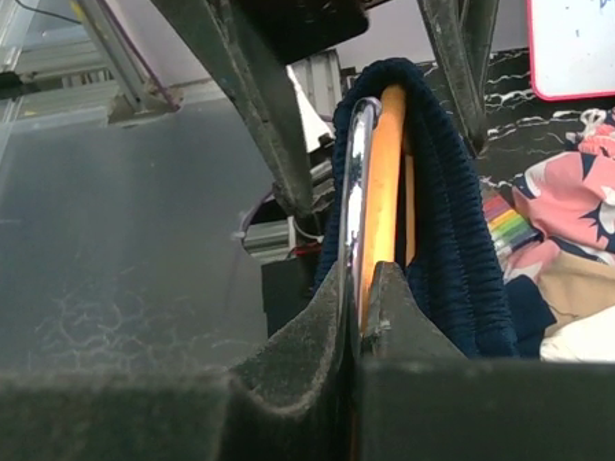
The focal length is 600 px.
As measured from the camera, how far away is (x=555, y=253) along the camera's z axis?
61.6 cm

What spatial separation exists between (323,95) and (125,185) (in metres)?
0.302

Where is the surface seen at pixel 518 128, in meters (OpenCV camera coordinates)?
(0.285, -0.138, 0.769)

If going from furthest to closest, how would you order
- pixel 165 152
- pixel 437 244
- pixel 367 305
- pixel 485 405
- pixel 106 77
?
pixel 106 77 → pixel 165 152 → pixel 437 244 → pixel 367 305 → pixel 485 405

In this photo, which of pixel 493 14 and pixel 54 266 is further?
pixel 54 266

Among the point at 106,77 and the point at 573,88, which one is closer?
the point at 573,88

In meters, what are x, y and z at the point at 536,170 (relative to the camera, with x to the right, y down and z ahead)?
(0.272, -0.071, 0.676)

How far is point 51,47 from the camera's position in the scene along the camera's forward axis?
1.026 m

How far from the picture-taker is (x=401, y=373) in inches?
1.32

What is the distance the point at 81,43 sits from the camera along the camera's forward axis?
101.3cm

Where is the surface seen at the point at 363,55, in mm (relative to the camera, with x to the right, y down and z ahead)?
(89, -278, 931)

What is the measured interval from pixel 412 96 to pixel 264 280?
52.2 cm

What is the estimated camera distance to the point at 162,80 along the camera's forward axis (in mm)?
941

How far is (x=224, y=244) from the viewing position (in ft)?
2.494

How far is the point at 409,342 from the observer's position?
8.8 cm

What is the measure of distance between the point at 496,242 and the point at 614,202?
5.41 inches

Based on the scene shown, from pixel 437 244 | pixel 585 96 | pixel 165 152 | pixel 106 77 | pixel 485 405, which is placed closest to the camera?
pixel 485 405

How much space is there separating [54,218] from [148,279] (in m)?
0.184

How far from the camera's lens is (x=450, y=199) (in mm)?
214

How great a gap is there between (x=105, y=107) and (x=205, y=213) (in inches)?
11.45

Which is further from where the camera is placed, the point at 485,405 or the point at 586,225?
the point at 586,225

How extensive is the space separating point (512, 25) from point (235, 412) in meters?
0.950

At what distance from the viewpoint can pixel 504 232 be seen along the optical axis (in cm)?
66.5
